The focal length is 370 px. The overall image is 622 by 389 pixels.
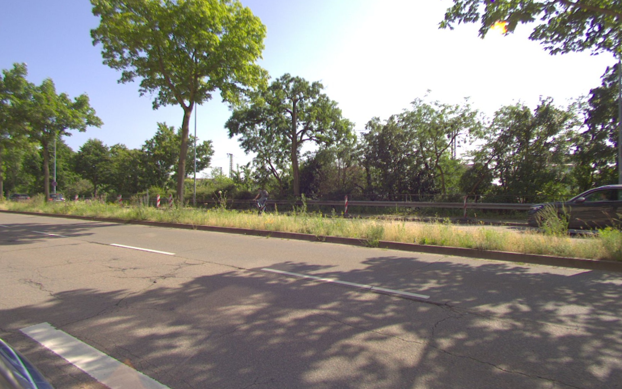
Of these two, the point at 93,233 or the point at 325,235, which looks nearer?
the point at 325,235

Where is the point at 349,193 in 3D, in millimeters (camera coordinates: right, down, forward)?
(2761, -60, 26283)

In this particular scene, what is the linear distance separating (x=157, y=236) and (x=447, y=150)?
1852 cm

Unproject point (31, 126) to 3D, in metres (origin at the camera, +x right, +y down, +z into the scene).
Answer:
(-20.72, -4.94, 27.86)

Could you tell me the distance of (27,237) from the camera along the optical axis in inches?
483

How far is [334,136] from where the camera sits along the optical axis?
101 feet

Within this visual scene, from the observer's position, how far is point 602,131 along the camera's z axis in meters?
18.6

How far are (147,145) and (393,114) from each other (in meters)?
32.5

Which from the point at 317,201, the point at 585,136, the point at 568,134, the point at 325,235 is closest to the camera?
the point at 325,235

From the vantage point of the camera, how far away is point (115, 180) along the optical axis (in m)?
48.8

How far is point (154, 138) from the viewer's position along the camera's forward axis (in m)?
37.6

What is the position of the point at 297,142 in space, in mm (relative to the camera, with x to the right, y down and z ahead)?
(-1003, -3935, 28866)

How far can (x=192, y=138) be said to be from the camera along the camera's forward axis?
36.0 m

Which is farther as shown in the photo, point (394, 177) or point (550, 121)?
point (394, 177)

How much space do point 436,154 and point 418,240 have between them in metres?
18.2

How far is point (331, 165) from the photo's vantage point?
108 ft

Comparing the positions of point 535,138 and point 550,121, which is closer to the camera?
point 550,121

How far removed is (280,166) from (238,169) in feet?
26.9

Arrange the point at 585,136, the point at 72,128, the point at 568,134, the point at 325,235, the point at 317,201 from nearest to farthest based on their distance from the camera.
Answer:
the point at 325,235 → the point at 568,134 → the point at 585,136 → the point at 72,128 → the point at 317,201

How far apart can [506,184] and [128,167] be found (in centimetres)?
4443

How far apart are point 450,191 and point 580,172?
7470 mm

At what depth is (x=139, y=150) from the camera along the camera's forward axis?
5209cm

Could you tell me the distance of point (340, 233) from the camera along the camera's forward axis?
9.73 meters
